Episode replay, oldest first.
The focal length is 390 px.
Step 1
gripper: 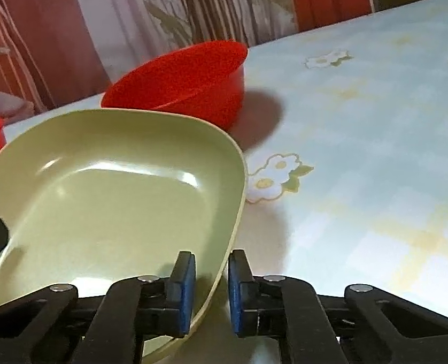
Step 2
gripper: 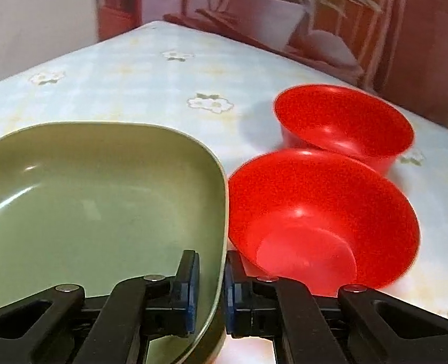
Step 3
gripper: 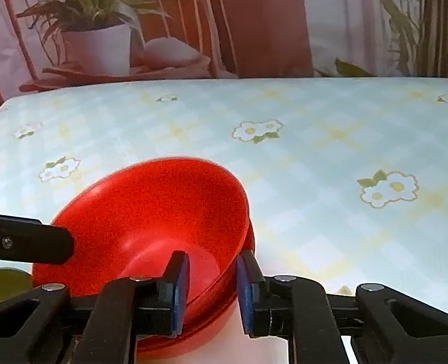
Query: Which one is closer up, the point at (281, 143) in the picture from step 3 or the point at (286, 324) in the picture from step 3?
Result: The point at (286, 324) in the picture from step 3
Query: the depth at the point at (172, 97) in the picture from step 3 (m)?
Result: About 0.477 m
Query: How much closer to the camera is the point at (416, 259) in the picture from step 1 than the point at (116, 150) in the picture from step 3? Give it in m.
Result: 0.234 m
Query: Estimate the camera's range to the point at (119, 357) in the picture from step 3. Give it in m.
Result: About 0.063 m
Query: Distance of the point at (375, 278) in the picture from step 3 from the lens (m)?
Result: About 0.228 m
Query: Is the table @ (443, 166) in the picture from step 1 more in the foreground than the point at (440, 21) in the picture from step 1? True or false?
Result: True
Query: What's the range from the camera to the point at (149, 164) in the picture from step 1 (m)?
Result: About 0.215 m
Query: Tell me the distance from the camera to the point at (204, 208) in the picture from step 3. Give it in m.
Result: About 0.217 m
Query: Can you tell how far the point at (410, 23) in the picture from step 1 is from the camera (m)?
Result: About 0.389 m
